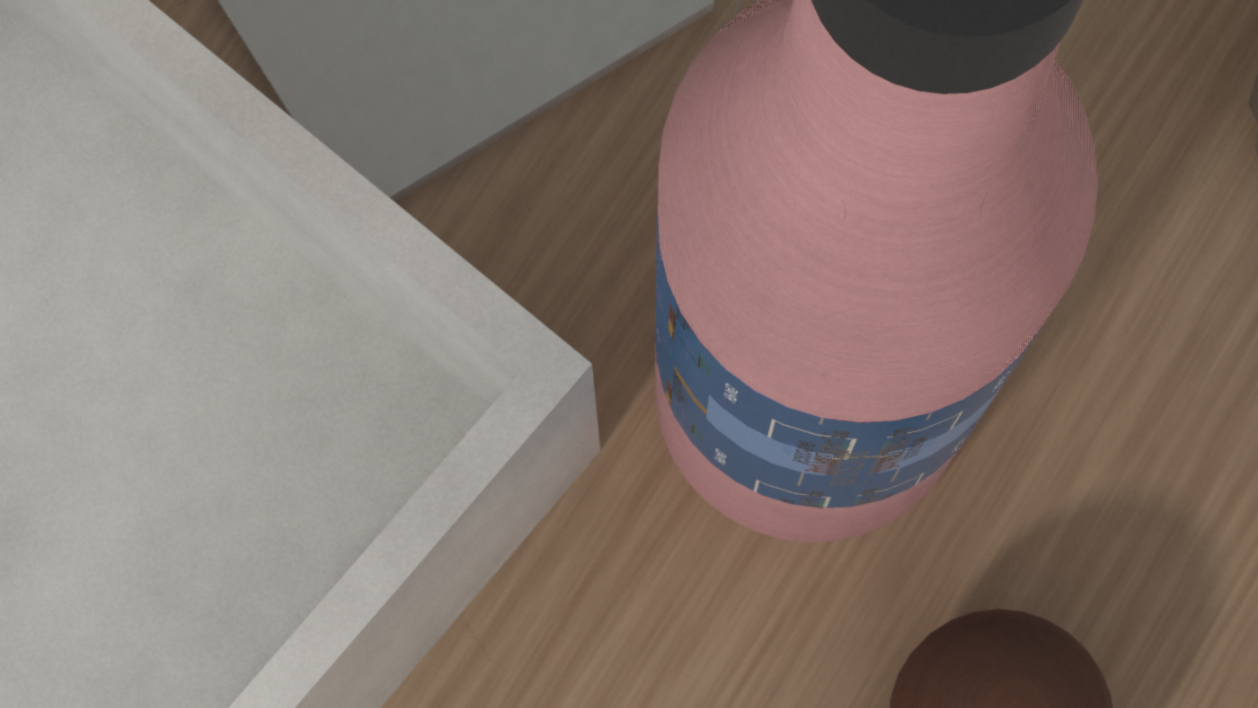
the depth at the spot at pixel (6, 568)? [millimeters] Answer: Approximately 455 millimetres.
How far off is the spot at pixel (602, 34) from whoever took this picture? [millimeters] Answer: I'd estimate 477 millimetres.
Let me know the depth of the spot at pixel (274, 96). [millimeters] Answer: Its depth is about 479 millimetres.
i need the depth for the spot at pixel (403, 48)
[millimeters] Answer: About 476 millimetres.
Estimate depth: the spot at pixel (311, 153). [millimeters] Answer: Estimated at 397 millimetres.
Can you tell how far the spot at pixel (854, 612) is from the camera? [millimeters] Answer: It's 455 millimetres away.
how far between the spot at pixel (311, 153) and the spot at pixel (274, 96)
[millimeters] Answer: 85 millimetres
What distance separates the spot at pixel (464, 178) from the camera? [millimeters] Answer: I'd estimate 475 millimetres.
